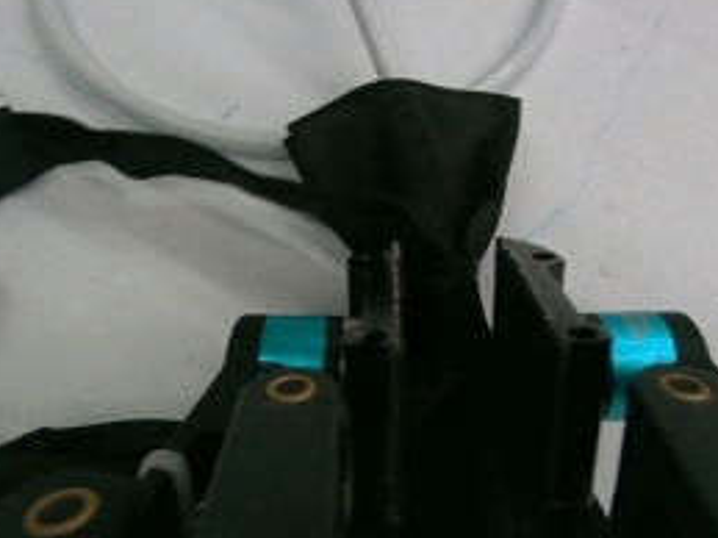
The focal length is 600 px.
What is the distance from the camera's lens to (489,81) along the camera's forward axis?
5.39 inches

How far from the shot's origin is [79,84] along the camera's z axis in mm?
140

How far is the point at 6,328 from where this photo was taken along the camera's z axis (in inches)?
4.63

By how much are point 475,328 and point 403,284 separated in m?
0.01

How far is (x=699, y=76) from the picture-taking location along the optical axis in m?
0.14

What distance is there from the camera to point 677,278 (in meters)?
0.12

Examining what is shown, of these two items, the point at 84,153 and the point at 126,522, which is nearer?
the point at 126,522

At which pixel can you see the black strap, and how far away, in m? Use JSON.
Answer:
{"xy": [411, 176], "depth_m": 0.097}

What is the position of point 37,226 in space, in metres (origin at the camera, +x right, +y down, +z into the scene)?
(-0.066, -0.009, 0.126)

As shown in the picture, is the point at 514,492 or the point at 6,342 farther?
the point at 6,342

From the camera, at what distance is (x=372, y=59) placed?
143mm

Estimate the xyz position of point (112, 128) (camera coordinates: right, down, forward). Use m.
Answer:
(-0.054, -0.031, 0.135)

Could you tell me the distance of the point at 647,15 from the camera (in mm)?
149

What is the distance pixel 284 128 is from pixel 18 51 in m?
0.07

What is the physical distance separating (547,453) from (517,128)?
0.180 ft

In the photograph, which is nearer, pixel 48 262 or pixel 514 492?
pixel 514 492

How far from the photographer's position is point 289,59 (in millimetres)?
143

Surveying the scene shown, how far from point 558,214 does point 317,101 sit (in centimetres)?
6.0
